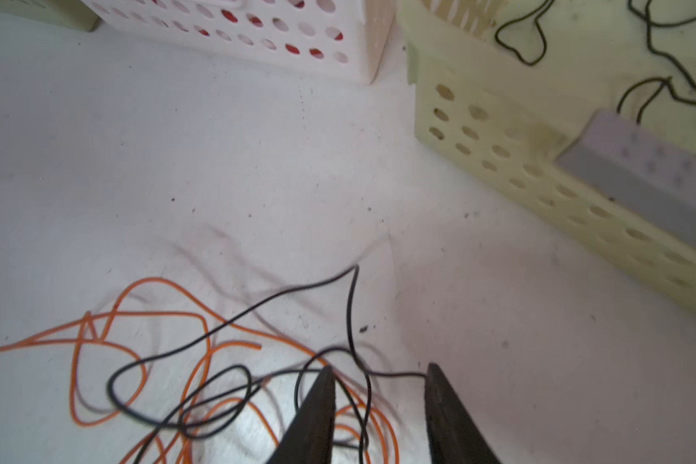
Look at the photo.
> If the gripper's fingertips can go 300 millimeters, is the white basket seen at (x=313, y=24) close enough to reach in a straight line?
Yes
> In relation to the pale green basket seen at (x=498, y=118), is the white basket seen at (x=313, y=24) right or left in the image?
left
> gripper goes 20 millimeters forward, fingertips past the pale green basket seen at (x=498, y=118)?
No
